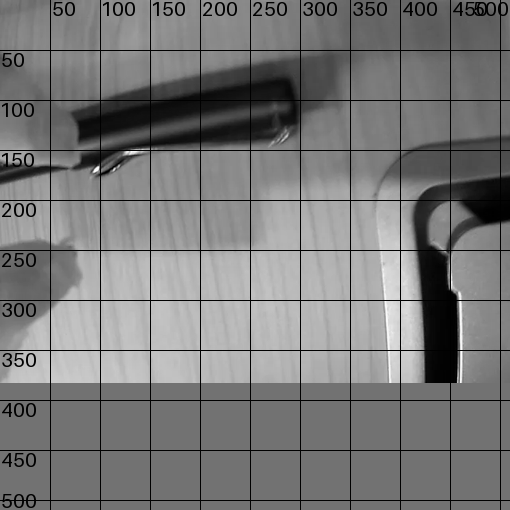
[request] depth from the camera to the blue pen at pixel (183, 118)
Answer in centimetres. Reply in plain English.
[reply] The scene depth at the blue pen at pixel (183, 118) is 10.6 cm.
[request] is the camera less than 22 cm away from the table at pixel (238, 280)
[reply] yes
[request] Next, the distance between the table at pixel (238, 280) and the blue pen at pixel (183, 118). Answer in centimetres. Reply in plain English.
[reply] From the table at pixel (238, 280) to the blue pen at pixel (183, 118) it is 3.9 cm.
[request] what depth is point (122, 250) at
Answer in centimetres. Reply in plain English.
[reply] The scene depth at point (122, 250) is 11.3 cm.
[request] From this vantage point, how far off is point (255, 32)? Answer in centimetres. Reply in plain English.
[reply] From where the picture was taken, point (255, 32) is about 11.0 cm away.
